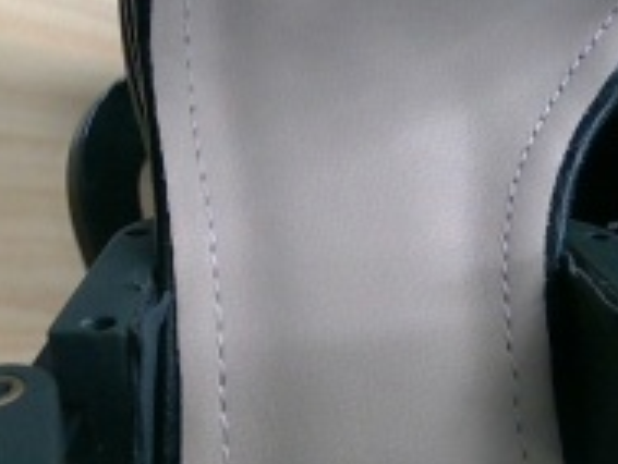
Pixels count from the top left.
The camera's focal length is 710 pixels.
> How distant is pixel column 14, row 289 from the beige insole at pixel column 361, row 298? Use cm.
roughly 28.5 cm
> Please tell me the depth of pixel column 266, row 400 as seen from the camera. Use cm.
roughly 8.4 cm
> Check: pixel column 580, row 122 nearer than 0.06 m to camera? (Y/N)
N
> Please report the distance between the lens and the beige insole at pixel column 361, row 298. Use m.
roughly 0.088 m
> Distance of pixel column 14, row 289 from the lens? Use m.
roughly 0.333 m
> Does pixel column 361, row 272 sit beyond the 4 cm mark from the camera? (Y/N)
Y
